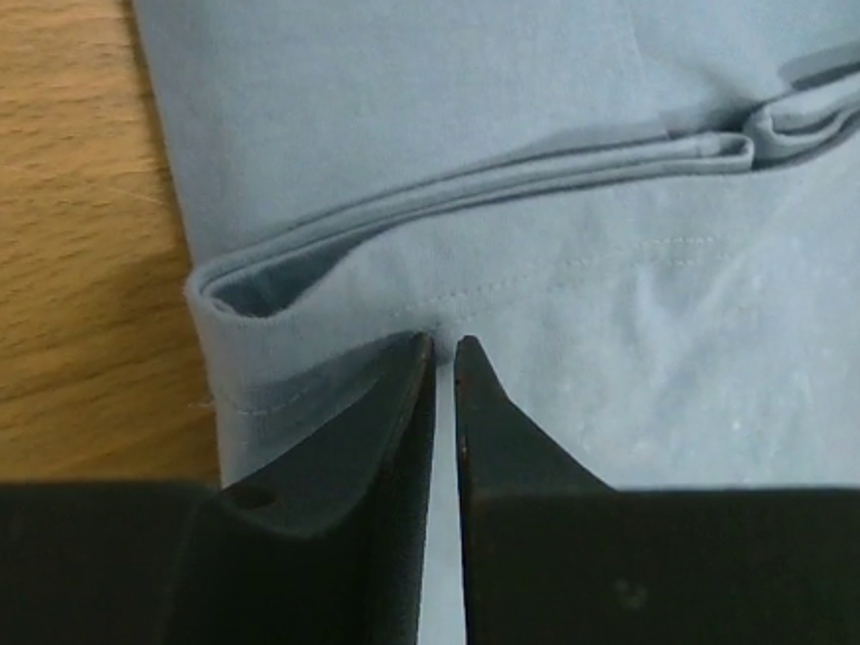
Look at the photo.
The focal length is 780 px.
Measure how far the cloth at [584, 70] is from the gripper's fingertips. Roughly is fine.
6 cm.
